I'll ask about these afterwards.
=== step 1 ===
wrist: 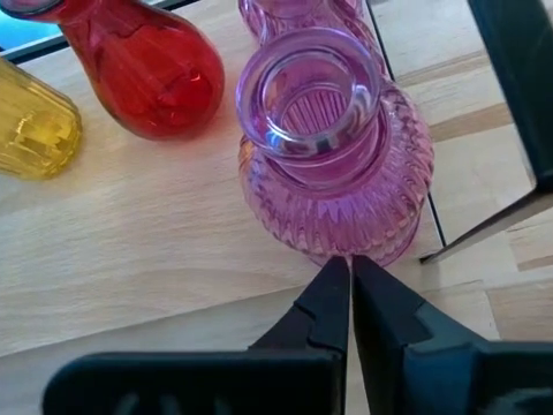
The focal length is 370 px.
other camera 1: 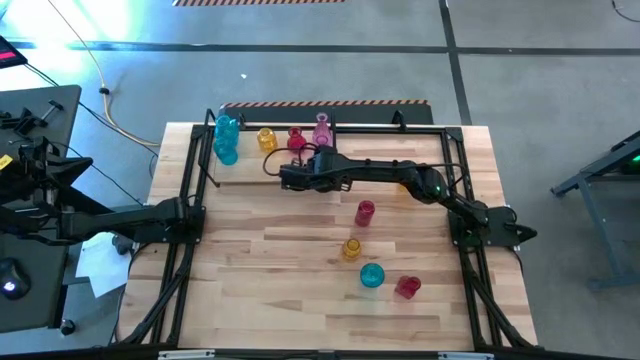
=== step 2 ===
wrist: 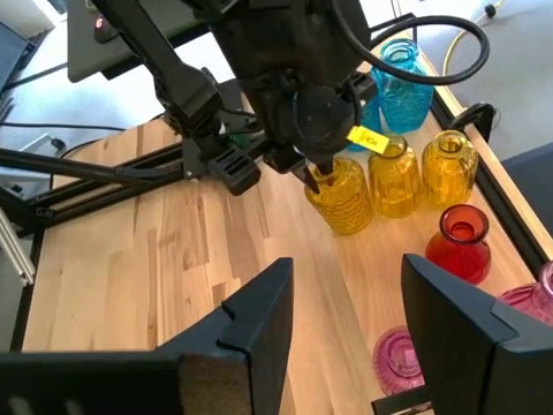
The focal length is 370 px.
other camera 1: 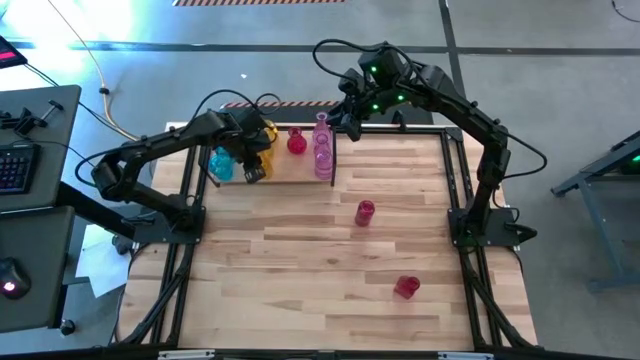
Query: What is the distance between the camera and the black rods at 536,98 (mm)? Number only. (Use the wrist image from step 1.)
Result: 57
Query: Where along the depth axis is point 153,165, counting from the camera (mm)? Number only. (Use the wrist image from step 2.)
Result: 715
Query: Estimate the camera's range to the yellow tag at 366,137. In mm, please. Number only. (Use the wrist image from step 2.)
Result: 336
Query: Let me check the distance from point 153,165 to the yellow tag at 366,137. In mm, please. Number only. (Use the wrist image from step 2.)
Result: 488
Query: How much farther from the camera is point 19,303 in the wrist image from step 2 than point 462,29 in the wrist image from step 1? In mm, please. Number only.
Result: 430
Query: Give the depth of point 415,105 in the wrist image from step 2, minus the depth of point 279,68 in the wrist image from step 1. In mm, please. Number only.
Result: 393
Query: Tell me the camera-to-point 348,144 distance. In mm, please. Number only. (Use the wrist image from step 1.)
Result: 83
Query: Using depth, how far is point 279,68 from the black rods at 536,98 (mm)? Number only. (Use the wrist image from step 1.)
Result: 51
